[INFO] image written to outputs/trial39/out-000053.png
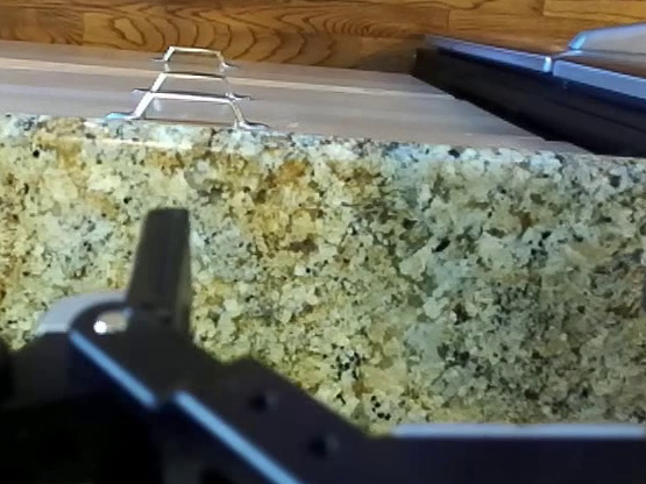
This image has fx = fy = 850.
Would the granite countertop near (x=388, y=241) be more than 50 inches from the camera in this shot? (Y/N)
N
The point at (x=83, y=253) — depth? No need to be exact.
23 inches, roughly.
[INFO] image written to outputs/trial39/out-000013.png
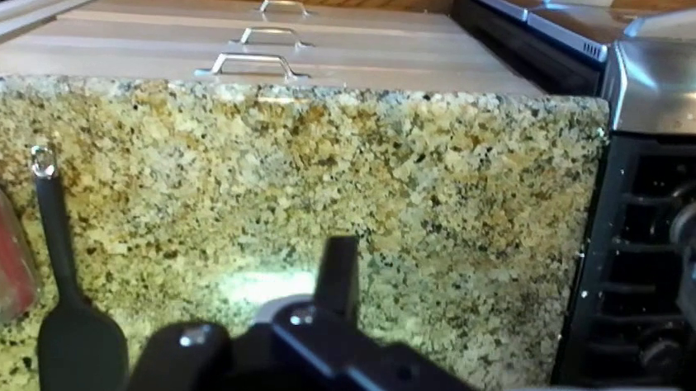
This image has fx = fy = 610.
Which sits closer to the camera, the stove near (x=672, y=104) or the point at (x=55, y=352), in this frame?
The closer one is the stove near (x=672, y=104).
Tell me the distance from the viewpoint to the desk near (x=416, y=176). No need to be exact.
I'd estimate 26 inches.
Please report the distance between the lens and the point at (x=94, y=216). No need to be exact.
27 inches from the camera.
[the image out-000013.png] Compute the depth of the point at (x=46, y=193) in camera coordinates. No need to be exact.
It's roughly 26 inches from the lens.
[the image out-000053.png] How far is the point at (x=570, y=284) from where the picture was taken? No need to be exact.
Estimated at 26 inches.
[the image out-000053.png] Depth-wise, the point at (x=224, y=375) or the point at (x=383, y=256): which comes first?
The point at (x=224, y=375) sits closer.
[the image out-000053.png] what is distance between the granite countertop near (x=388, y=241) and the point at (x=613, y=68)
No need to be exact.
About 15 inches, straight-line.
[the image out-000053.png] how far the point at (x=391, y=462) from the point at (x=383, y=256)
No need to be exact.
~21 inches
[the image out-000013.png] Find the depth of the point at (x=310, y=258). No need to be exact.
Depth: 28 inches.
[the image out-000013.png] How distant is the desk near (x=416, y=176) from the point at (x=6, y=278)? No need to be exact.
About 17 inches, straight-line.
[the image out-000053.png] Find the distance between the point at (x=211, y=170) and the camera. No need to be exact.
23 inches or so.
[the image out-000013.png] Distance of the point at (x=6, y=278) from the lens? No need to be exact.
Roughly 26 inches from the viewpoint.
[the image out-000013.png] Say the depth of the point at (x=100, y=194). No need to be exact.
Depth: 26 inches.
